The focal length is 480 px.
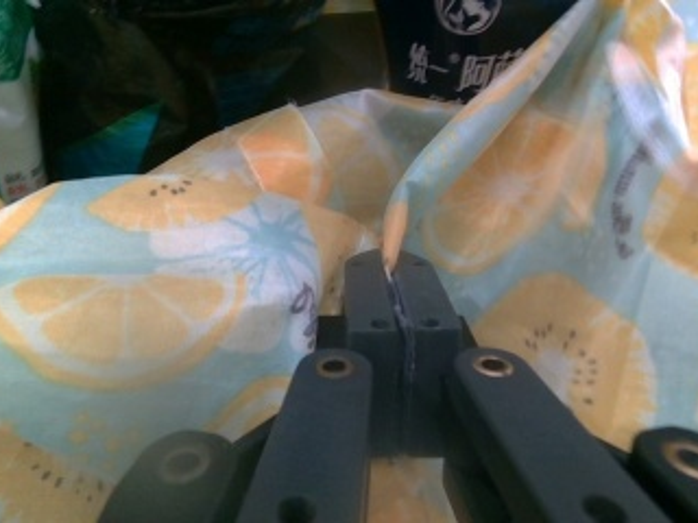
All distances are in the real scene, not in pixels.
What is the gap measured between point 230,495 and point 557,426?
4.1 cm

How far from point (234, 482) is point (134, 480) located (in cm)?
1.1

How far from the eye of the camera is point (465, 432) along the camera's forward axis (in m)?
0.075

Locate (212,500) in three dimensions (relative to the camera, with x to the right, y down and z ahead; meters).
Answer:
(-0.015, 0.026, 0.051)

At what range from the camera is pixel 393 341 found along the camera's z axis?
0.080m

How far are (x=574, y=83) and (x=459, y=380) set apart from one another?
0.138 meters

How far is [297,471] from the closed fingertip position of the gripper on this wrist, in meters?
0.064

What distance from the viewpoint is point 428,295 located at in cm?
9.1

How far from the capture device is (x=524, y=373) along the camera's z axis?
2.77 inches

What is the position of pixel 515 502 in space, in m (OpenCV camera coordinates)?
(0.019, 0.028, 0.055)

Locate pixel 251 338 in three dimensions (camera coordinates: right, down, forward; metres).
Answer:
(-0.018, 0.014, 0.088)

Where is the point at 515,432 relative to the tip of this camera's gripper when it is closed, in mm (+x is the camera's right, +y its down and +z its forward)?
(14, 15, -52)

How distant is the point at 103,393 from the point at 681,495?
0.082 meters

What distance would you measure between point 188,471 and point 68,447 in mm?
37

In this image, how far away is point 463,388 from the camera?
6.9 cm

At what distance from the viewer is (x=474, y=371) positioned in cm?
7.0

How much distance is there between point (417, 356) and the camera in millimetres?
79

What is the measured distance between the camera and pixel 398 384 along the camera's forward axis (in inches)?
3.28

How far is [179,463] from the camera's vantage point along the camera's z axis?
0.057 metres
